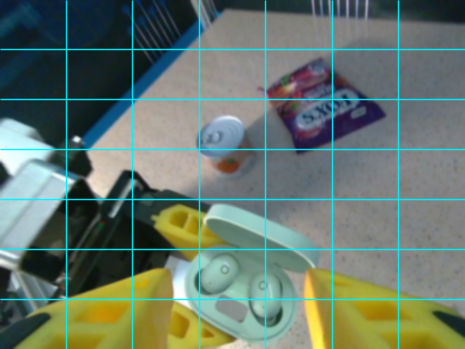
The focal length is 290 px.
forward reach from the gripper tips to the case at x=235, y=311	2.5 centimetres
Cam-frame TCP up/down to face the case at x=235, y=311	down
